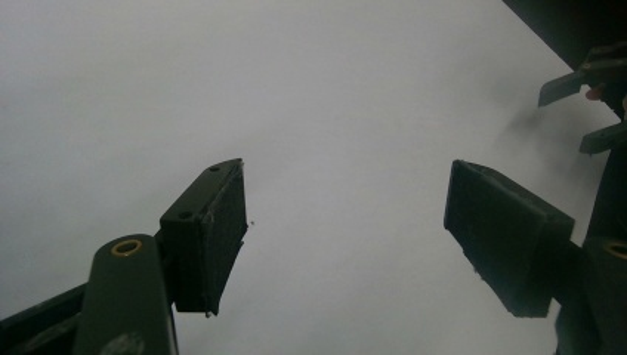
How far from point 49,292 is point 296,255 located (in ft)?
0.39

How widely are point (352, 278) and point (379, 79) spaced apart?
17.9 centimetres

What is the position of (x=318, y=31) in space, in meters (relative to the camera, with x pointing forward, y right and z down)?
(0.283, 0.004, -0.129)

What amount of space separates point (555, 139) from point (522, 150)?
67mm

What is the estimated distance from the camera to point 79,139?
17.3 cm

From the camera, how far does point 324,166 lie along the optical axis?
0.745 ft

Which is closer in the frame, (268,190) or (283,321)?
(283,321)

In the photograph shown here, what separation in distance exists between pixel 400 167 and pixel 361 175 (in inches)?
1.51

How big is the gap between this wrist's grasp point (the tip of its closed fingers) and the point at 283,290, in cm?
9.8

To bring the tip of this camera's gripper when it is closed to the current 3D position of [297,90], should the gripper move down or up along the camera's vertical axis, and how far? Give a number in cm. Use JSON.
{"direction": "up", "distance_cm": 6.8}

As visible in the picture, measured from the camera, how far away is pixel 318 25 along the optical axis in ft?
0.94

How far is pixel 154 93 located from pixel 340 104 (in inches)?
5.30

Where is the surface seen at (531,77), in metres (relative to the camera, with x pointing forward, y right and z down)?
(0.396, 0.271, -0.125)

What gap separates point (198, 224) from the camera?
0.230 feet

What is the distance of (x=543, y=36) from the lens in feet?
1.49

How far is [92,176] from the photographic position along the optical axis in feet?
0.55

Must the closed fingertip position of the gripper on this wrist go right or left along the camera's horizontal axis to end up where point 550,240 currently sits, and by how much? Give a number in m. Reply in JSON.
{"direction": "right", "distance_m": 0.042}

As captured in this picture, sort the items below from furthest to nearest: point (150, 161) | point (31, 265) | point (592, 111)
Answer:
point (592, 111) > point (150, 161) > point (31, 265)

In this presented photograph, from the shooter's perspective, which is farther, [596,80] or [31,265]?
[596,80]

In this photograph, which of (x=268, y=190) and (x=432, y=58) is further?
(x=432, y=58)

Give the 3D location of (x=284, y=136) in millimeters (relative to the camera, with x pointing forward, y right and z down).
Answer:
(224, -20, -29)

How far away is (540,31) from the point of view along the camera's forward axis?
45.7 centimetres

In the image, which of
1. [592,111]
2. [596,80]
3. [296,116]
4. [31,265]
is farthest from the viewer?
[592,111]

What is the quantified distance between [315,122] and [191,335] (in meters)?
0.16

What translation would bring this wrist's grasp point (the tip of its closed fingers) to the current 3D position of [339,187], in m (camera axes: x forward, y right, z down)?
(0.113, 0.008, 0.005)

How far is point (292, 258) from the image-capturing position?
0.629 ft

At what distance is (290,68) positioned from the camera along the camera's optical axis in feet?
0.83
